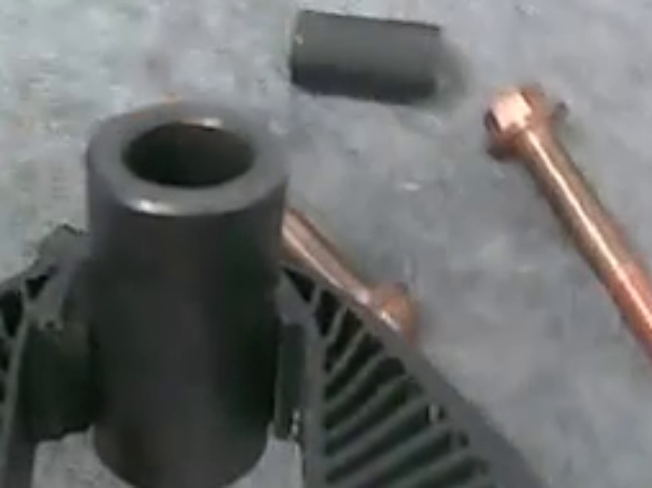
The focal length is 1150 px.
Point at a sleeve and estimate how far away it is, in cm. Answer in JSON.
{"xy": [180, 245], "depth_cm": 10.4}
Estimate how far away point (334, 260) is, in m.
0.26
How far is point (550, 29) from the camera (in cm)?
29.4
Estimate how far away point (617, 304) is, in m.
0.25
